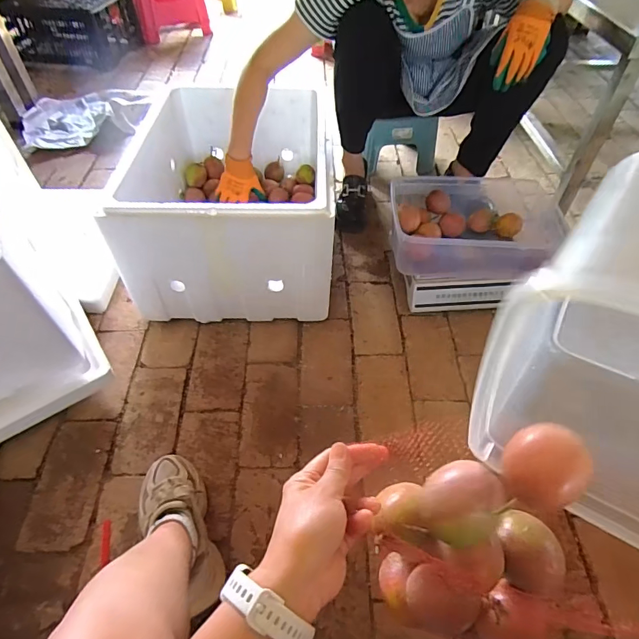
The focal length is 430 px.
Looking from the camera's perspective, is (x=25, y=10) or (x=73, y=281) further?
(x=25, y=10)

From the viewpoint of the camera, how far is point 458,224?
1.06 meters

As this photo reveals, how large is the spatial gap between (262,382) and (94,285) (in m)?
0.46

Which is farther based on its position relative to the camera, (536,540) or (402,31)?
(402,31)

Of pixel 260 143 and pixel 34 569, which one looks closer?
pixel 34 569

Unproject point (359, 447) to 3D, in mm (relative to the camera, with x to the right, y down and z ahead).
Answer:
(33, 107, 358)

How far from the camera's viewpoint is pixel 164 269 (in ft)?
2.95

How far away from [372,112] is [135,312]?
772 mm

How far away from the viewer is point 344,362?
956mm

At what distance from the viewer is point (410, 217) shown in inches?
38.41

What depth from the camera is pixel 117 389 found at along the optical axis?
0.90 m

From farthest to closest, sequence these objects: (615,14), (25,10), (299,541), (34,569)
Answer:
(25,10)
(615,14)
(34,569)
(299,541)

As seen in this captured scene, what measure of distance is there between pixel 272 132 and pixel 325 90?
19.3cm

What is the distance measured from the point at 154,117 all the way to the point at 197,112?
18.3 centimetres

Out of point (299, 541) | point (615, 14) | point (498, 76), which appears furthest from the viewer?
point (615, 14)

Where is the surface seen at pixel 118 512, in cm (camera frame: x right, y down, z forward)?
(-35.5, 34.0, 75.3)

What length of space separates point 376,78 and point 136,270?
71.3cm

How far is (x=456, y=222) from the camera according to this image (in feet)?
3.47

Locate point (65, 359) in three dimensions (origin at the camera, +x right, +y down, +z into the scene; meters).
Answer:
(-0.494, 0.078, 0.831)

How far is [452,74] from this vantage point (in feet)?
3.50

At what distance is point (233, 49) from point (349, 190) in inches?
50.88

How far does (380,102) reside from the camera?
3.507 ft

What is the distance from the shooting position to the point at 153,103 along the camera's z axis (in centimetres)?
105.0
